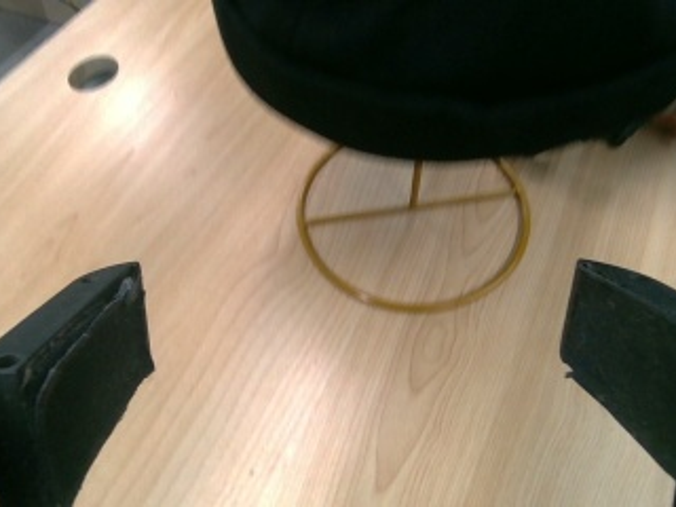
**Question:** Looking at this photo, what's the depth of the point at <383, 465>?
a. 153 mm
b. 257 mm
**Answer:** b

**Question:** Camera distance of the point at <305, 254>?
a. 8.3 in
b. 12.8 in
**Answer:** b

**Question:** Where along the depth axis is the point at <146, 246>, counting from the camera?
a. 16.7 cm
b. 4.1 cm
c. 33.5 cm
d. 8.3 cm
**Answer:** c

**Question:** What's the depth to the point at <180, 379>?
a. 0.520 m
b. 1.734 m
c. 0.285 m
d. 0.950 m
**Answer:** c

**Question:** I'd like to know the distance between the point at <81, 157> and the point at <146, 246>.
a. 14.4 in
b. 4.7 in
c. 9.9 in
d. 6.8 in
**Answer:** b

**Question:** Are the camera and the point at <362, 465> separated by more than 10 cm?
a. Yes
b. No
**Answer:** a

